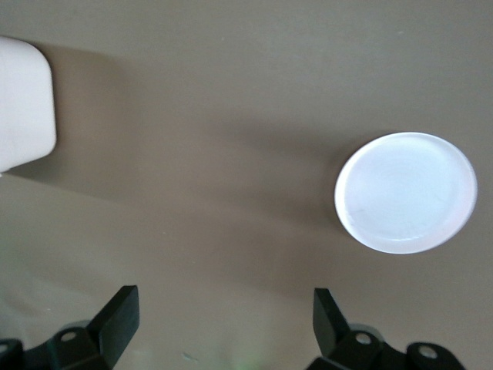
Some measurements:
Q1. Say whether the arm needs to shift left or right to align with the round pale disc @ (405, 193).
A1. Confirmed: right.

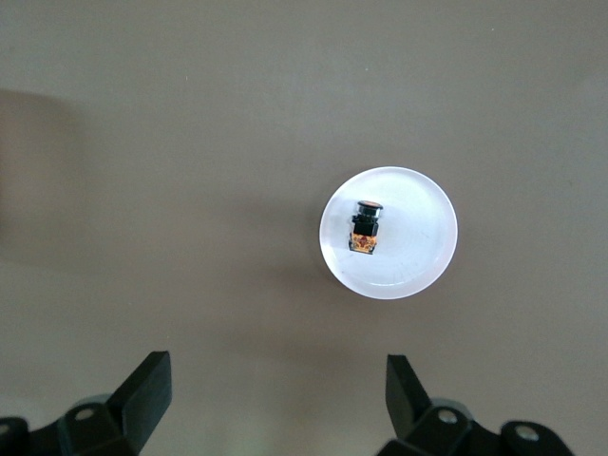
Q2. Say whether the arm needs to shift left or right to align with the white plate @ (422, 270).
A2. Confirmed: right.

